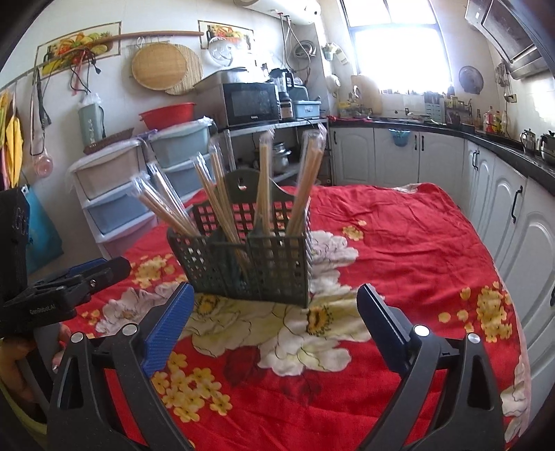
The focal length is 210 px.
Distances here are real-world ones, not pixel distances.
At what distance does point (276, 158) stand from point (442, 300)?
1300mm

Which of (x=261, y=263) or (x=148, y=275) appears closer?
(x=261, y=263)

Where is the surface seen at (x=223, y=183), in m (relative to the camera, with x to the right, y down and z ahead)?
(-0.068, -0.059, 0.271)

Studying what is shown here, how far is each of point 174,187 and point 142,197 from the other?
801mm

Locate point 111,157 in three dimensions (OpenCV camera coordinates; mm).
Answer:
(-653, -283, 629)

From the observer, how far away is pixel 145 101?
900 millimetres

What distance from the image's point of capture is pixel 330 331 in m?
0.213

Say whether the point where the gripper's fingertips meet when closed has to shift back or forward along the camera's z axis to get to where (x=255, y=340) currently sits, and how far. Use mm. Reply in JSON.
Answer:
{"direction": "forward", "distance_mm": 83}

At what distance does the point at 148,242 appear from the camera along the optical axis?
0.463 m

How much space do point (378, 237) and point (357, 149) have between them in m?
1.663

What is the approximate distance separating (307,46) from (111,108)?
1.894 m

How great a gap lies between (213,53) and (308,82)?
1.152m

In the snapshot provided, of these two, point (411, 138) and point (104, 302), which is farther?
point (411, 138)

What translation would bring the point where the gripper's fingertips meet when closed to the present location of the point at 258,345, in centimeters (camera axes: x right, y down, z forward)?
(-1.9, 9.1, 7.8)

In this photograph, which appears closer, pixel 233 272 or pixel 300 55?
pixel 233 272

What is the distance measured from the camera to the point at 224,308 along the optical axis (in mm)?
254

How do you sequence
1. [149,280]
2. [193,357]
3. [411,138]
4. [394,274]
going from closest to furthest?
[193,357], [394,274], [149,280], [411,138]

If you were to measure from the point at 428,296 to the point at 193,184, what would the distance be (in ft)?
3.357

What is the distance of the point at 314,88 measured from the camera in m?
1.884

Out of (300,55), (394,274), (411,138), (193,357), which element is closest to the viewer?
(193,357)

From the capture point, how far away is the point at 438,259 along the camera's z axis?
0.256 metres

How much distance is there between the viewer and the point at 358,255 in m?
0.313

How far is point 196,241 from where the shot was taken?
24.3cm

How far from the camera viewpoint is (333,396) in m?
0.146

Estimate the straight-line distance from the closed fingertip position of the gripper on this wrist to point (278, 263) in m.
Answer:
0.101

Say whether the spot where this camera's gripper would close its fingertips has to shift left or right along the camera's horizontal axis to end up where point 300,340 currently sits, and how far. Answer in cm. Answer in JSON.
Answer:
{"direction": "right", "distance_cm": 2.6}

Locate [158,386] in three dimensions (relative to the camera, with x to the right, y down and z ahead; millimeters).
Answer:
(-131, 176, 160)
